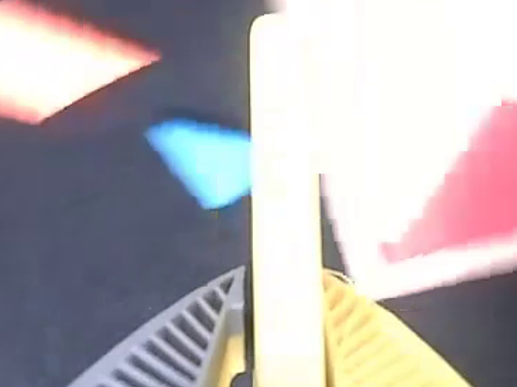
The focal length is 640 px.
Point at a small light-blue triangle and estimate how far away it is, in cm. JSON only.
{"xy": [204, 160], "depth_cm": 20.7}
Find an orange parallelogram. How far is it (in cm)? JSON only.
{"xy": [20, 69], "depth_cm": 19.8}
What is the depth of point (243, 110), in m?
0.201
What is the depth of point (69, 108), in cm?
20.1
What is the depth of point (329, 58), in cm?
19.4
